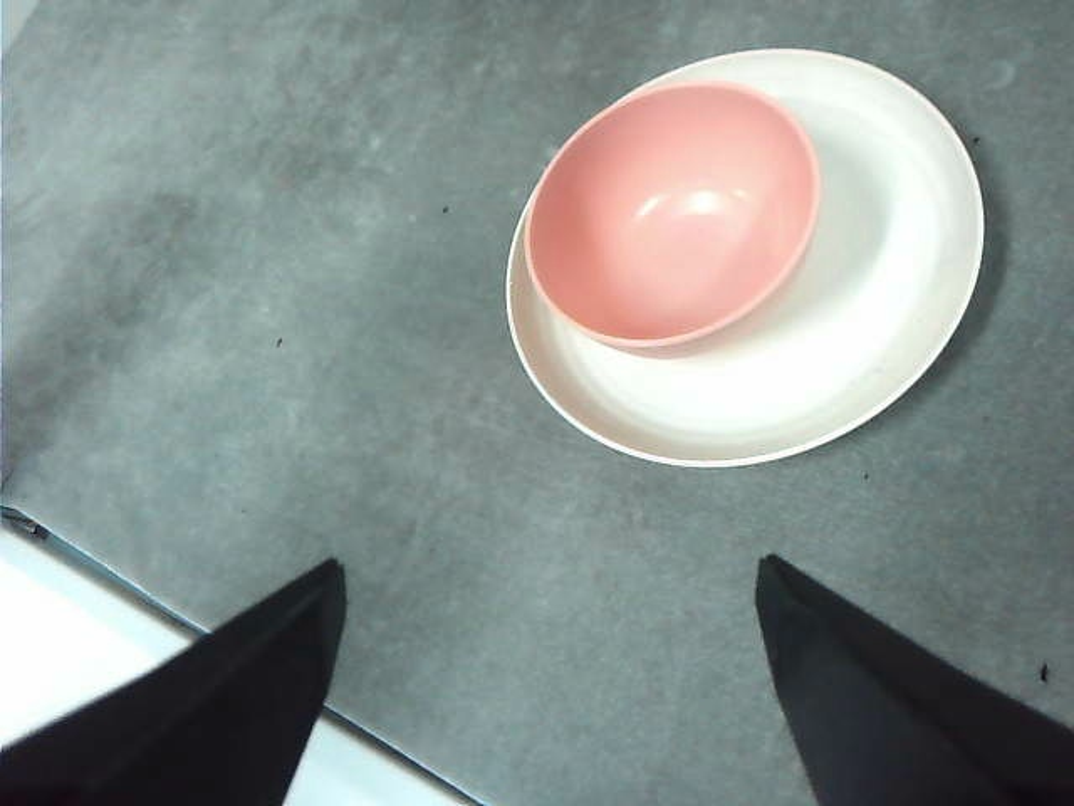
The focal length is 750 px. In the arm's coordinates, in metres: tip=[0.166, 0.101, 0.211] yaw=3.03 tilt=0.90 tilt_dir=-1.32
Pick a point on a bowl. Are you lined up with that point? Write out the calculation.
Bowl: at (673, 214)
Spot straight below the gripper: (764, 691)
Error right in the image ≈ -0.017 m
Error up in the image ≈ 0.222 m
Image right, in the arm's axes = (cos(yaw), sin(yaw)) = (cos(3.03), sin(3.03)) = (-0.994, 0.111)
Image up, in the arm's axes = (-sin(yaw), cos(yaw)) = (-0.111, -0.994)
Move = error right × image right + error up × image up = -0.017 × (-0.994, 0.111) + 0.222 × (-0.111, -0.994) = (-0.008, -0.223) m
Goal = tip + move = (0.166, 0.101) + (-0.008, -0.223) = (0.158, -0.122) m
Distance to move = √((-0.008)² + (-0.223)²) = 0.223 m
Lined up (within 0.02 m)? 0.223 ≥ 0.02, so no
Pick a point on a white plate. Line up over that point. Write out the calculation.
White plate: at (781, 382)
Spot straight below the gripper: (764, 691)
Error right in the image ≈ 0.023 m
Error up in the image ≈ 0.121 m
Image right, in the arm's axes = (cos(yaw), sin(yaw)) = (cos(3.03), sin(3.03)) = (-0.994, 0.111)
Image up, in the arm's axes = (-sin(yaw), cos(yaw)) = (-0.111, -0.994)
Move = error right × image right + error up × image up = 0.023 × (-0.994, 0.111) + 0.121 × (-0.111, -0.994) = (-0.036, -0.118) m
Goal = tip + move = (0.166, 0.101) + (-0.036, -0.118) = (0.130, -0.017) m
Distance to move = √((-0.036)² + (-0.118)²) = 0.123 m
Lined up to begin with (within 0.02 m)? 0.123 ≥ 0.02, so no
